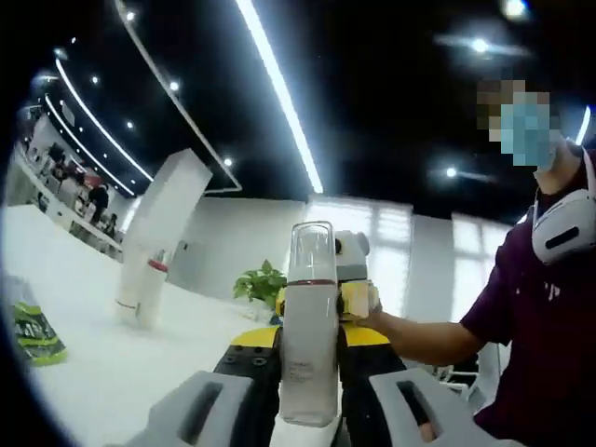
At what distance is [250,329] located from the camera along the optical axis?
695 millimetres

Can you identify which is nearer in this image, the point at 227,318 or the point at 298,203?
the point at 227,318

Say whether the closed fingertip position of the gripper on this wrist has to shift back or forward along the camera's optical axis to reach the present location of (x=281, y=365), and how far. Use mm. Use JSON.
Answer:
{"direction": "back", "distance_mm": 38}

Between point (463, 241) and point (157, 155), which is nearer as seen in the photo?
point (463, 241)

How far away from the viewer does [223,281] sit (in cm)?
265.4

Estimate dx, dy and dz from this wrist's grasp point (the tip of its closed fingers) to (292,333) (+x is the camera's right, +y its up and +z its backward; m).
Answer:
(-0.005, -0.002, 0.030)

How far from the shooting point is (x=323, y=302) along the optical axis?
99 millimetres

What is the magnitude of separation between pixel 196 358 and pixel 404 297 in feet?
7.923

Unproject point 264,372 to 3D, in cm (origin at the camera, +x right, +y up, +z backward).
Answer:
(-1.7, -5.6, -6.4)

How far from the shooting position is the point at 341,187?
2788mm

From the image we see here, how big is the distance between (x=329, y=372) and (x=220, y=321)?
663mm

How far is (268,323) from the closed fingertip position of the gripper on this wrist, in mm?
1017

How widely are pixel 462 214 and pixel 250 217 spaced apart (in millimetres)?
3435

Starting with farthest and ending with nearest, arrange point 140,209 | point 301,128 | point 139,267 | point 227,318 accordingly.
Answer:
1. point 140,209
2. point 301,128
3. point 227,318
4. point 139,267

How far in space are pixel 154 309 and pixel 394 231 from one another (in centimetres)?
272.8

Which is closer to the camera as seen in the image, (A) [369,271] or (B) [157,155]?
(A) [369,271]

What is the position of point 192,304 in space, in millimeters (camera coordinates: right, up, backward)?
(-475, -291, -685)

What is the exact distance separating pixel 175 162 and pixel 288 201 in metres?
1.911

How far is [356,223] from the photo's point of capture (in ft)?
8.908

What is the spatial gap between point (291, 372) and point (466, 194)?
10.546 feet

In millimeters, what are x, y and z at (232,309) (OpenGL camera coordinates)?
(-462, -466, -1108)

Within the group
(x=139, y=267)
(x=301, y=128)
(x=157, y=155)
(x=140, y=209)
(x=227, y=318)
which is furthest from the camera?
(x=157, y=155)

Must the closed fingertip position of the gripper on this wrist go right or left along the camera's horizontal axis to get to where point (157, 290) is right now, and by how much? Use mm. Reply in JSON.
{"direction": "left", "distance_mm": 257}

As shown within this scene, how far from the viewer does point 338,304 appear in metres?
0.106

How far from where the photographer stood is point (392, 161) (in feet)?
7.068

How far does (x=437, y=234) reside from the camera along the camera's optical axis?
2.372 m

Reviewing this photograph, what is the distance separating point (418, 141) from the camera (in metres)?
1.784
